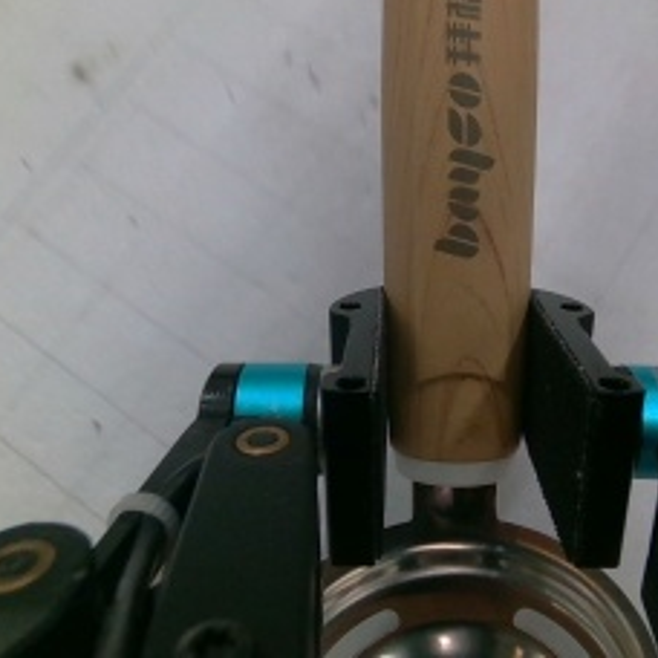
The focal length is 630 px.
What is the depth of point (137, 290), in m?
0.146
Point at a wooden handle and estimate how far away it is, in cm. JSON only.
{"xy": [457, 7], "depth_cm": 8.3}
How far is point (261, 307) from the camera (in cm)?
14.4
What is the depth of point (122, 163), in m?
0.153
